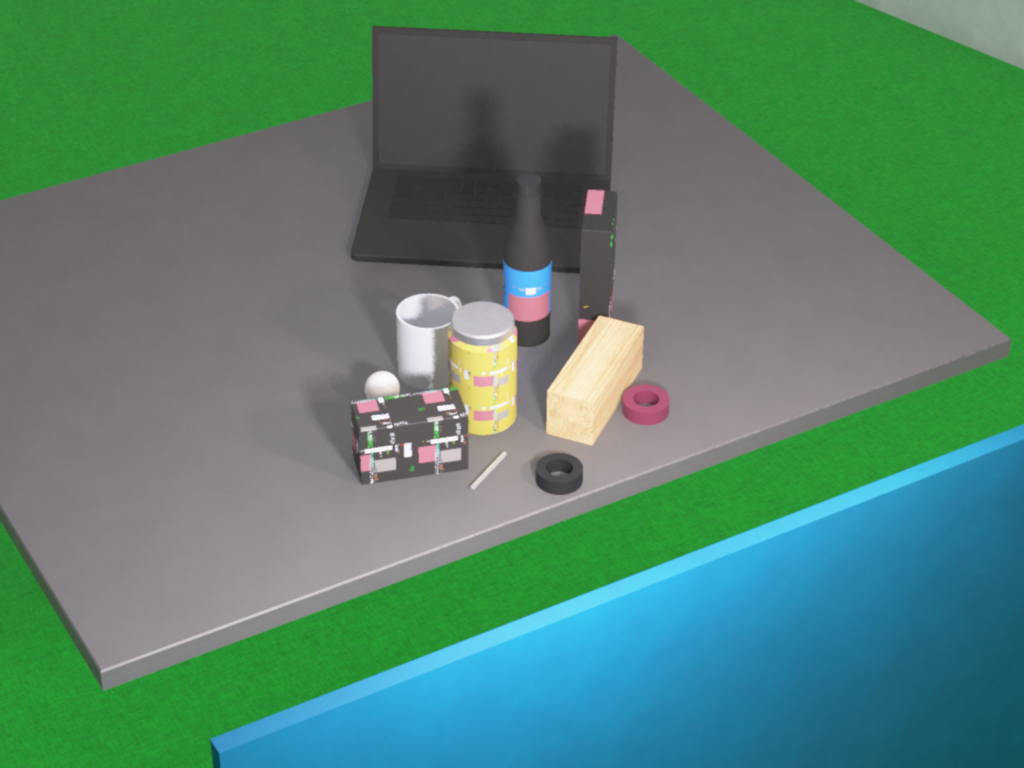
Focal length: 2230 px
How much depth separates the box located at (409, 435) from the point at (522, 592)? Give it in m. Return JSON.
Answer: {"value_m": 1.28}
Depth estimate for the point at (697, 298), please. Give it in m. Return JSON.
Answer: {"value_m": 2.94}
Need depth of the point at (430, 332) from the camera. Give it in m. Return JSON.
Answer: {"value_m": 2.72}
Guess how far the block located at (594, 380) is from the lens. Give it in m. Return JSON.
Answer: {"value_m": 2.68}
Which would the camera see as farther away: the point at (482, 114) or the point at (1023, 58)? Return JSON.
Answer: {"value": "point at (1023, 58)"}
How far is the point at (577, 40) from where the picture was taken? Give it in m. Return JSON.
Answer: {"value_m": 3.07}
